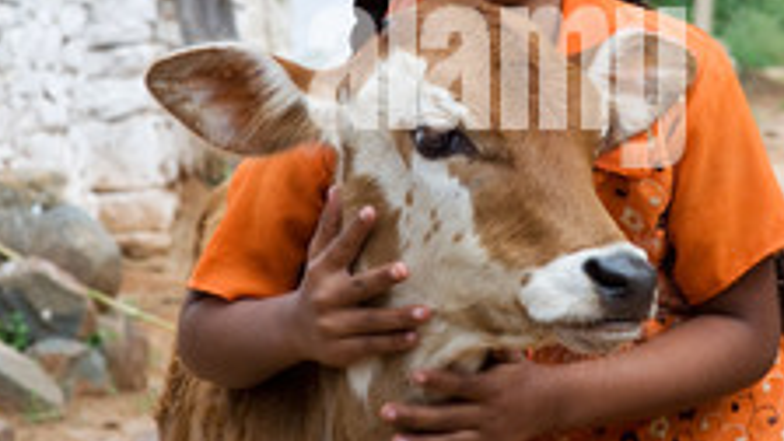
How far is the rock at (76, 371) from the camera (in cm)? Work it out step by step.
Opposite edges: (51, 338), (100, 395)
Physical size ≈ 28.9 cm
Size in the image = sqrt((100 - 51)^2 + (395 - 338)^2) = 75 px
Focal length ≈ 2170 px
Depth = focal length * physical size / size in the image = 2170 * 28.9 / 75 = 836.2 cm
